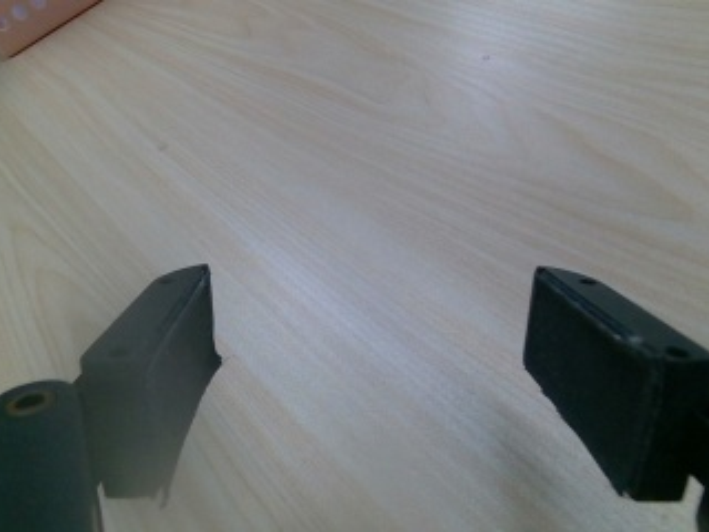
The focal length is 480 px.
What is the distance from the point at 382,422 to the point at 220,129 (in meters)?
0.165

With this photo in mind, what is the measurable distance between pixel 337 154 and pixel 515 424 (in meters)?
0.129

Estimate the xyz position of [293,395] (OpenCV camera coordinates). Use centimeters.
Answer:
(-1.9, 4.1, 15.1)

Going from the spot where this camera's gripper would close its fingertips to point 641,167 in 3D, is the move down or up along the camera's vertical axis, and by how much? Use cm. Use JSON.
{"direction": "up", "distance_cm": 4.1}

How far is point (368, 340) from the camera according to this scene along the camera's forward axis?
15.7cm

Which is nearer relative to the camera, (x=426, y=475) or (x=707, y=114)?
(x=426, y=475)

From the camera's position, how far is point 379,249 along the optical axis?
0.578ft

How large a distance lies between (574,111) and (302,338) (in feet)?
0.457

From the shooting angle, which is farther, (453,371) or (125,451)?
(453,371)

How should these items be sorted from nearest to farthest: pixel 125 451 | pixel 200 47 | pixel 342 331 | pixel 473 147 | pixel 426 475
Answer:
pixel 125 451 → pixel 426 475 → pixel 342 331 → pixel 473 147 → pixel 200 47

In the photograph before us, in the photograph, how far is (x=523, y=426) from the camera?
134mm

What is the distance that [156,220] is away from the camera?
208 mm

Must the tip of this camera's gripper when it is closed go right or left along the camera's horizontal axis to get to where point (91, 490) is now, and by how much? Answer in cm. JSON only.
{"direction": "left", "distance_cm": 3.1}

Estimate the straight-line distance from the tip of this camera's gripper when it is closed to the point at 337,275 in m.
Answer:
0.061

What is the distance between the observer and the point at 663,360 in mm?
67

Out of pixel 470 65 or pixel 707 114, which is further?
pixel 470 65

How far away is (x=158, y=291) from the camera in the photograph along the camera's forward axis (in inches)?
3.47

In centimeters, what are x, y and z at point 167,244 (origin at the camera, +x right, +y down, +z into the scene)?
(-7.9, -0.9, 19.8)

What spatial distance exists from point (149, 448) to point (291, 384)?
85mm

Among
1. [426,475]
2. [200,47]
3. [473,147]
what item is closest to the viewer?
[426,475]

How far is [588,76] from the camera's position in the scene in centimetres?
20.5

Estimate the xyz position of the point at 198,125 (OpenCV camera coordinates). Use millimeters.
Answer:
(-80, -72, 241)

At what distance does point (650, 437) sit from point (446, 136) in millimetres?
153

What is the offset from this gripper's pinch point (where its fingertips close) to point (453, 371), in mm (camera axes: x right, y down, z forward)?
(27, 25, 33)

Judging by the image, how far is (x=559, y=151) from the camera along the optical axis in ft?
0.608

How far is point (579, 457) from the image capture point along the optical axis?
12.7 cm

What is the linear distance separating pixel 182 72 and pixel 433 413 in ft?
0.784
